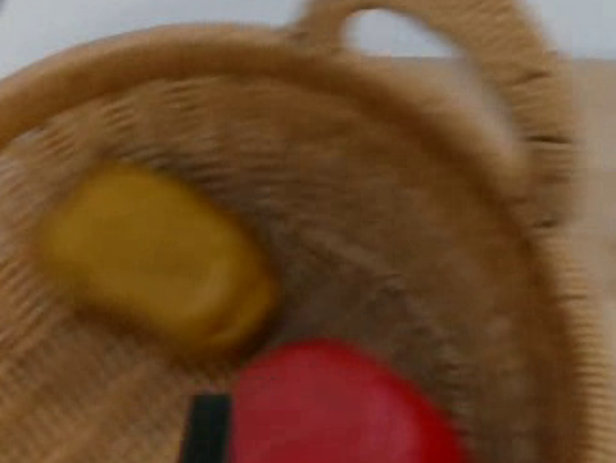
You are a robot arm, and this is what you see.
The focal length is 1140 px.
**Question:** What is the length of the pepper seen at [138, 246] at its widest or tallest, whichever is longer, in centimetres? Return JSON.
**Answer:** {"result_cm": 8.5}

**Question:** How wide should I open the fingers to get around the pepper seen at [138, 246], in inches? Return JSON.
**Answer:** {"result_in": 2.0}

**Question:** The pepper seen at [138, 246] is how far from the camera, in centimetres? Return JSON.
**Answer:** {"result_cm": 38.5}

